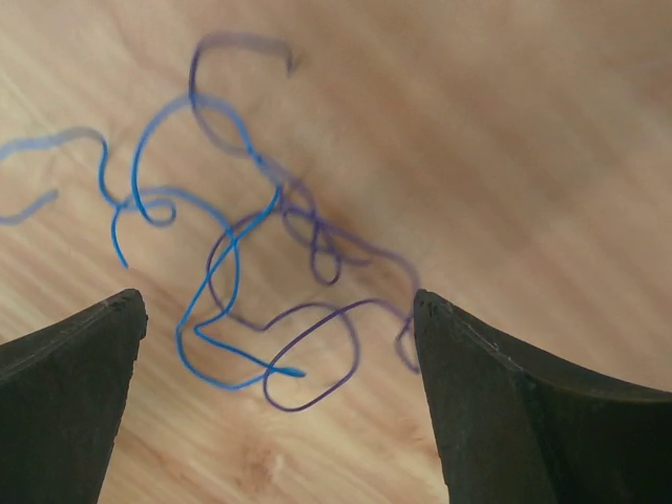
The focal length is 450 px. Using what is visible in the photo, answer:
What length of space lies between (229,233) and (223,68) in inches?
2.88

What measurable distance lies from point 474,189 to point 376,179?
0.04 meters

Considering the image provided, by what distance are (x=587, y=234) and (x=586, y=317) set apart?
4.2 cm

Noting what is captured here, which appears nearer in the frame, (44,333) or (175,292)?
(44,333)

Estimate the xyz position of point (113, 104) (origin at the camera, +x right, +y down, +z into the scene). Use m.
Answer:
(-0.098, -0.065, 0.190)

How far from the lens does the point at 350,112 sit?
18.9 cm

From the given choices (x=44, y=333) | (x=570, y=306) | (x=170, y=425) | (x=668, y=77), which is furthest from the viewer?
(x=170, y=425)

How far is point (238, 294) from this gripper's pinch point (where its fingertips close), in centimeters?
8.0

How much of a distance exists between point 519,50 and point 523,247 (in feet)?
0.27

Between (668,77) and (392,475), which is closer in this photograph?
(668,77)

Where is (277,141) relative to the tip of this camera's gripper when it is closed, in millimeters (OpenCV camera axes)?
(-5, -65, 46)

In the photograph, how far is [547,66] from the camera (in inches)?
7.16

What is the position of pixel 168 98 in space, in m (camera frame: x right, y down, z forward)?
(-0.073, -0.067, 0.188)

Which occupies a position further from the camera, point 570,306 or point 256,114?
point 570,306

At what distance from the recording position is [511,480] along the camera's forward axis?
0.276 feet

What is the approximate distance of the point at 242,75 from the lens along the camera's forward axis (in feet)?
0.61

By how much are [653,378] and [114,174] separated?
27.6 cm

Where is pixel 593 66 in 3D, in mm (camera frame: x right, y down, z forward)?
(98, -71, 181)

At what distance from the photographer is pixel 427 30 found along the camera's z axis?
0.583ft

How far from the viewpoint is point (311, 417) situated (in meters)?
0.25

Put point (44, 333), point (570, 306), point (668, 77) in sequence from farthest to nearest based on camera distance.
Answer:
point (570, 306), point (668, 77), point (44, 333)

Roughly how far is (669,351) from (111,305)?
0.803ft

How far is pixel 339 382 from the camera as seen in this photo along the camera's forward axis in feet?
0.79

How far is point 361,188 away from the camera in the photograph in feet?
0.66

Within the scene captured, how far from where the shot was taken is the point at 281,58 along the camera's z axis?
18.2cm

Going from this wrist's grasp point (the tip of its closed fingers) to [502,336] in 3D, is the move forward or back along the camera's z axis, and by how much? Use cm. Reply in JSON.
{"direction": "back", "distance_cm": 4.5}

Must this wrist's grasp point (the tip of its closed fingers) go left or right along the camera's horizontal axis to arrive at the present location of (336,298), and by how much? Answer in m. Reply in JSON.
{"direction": "right", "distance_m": 0.021}
